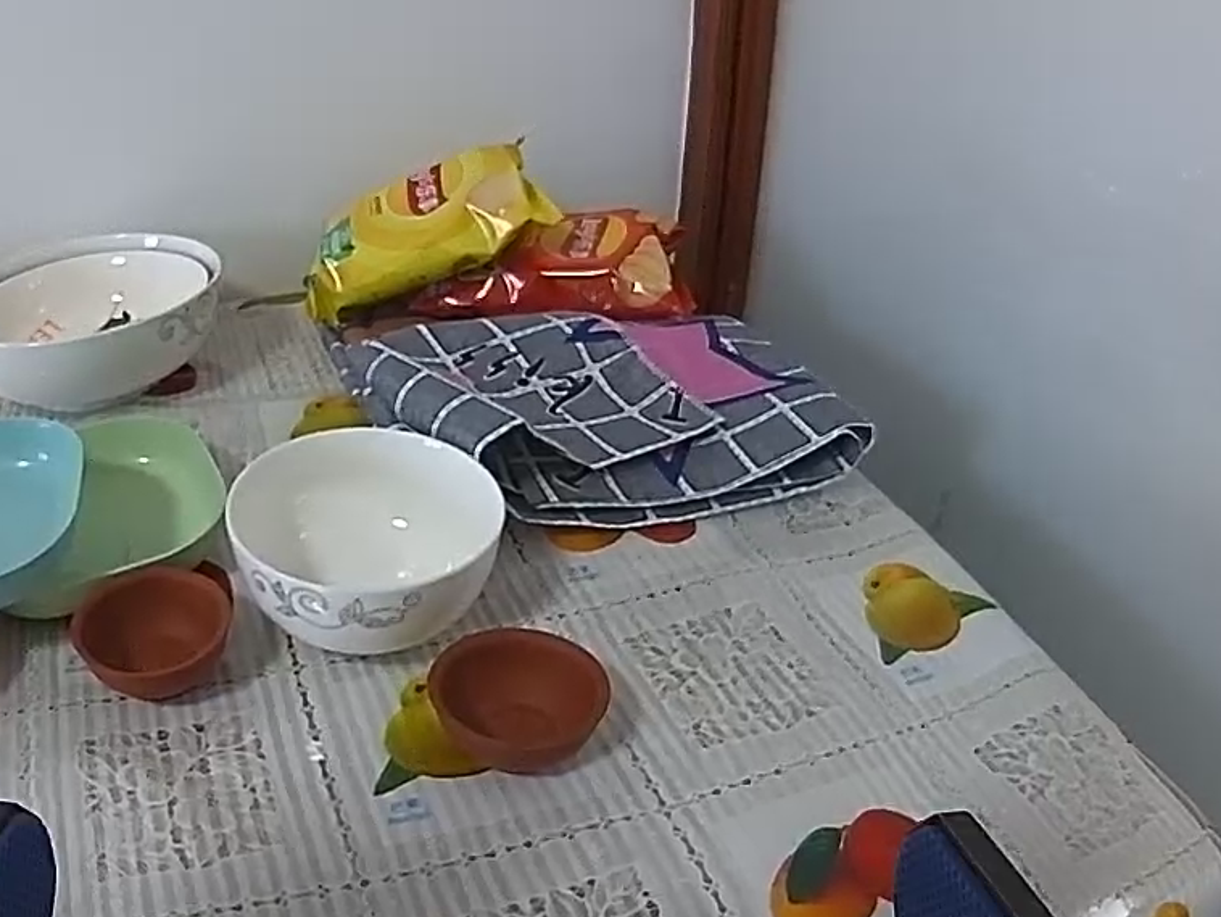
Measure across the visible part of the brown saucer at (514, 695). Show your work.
Actual span ≈ 7.1 cm
Opposite edges: (430, 700), (609, 700)
Span in the image = 609 − 430 = 179 px
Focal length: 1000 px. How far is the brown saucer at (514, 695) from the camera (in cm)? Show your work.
Depth = focal length × actual span / span in the image = 1000 × 7.1 / 179 = 39.7 cm
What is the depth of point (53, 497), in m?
0.453
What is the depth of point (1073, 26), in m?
0.460
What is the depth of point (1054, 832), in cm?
35.6
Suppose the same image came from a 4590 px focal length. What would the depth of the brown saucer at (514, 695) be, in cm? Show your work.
Depth = focal length × actual span / span in the image = 4590 × 7.1 / 179 = 182.1 cm
